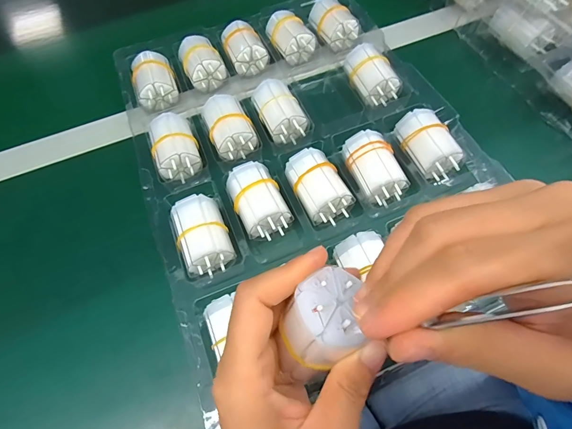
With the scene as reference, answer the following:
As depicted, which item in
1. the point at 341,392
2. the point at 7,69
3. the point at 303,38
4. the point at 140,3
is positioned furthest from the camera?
the point at 140,3

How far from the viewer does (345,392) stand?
0.151 metres

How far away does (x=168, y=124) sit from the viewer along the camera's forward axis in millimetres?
316

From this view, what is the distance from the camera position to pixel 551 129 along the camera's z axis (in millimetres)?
332

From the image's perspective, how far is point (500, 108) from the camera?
367 millimetres

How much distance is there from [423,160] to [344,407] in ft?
0.704

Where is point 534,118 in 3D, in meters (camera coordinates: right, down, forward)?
(0.248, -0.096, 0.343)

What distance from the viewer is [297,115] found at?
31.2 cm

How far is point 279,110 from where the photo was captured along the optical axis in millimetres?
314

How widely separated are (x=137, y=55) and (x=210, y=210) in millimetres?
217

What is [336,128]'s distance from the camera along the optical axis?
343mm

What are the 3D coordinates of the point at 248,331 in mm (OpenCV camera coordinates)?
(-16, 51, 149)

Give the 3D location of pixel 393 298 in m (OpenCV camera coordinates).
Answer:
(0.037, 0.029, 0.120)

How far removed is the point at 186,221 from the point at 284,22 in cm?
25.0

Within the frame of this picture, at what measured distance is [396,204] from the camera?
303mm

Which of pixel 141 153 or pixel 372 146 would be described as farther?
pixel 141 153

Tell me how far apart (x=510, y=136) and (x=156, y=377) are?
16.02 inches

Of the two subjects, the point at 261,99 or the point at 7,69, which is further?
the point at 7,69

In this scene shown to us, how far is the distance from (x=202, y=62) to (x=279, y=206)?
0.183 meters

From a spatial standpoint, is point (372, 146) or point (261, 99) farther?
point (261, 99)

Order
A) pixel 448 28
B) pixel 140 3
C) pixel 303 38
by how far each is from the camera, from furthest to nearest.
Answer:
pixel 140 3 > pixel 448 28 > pixel 303 38

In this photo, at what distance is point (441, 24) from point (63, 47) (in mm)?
1728

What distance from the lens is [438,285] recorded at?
0.108 meters
